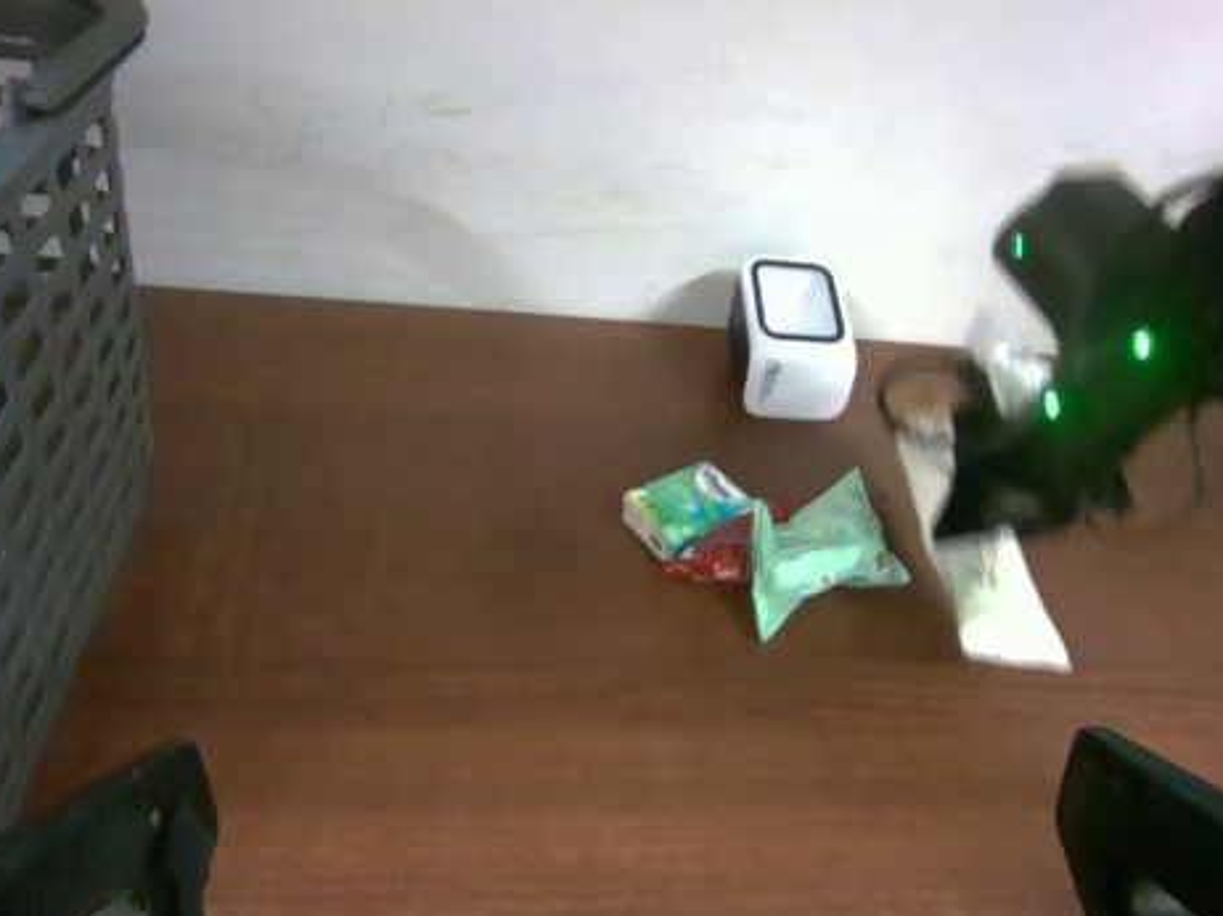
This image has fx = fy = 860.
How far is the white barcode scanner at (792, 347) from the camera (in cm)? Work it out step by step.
True span ~ 13.4 cm
Endpoints: (792, 260), (792, 416)
Span in pixels = 416 - 260 = 156 px
Depth = focal length * true span / span in pixels = 860 * 13.4 / 156 = 73.9 cm
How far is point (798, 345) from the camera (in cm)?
68.5
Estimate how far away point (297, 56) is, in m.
0.625
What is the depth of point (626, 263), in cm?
75.9
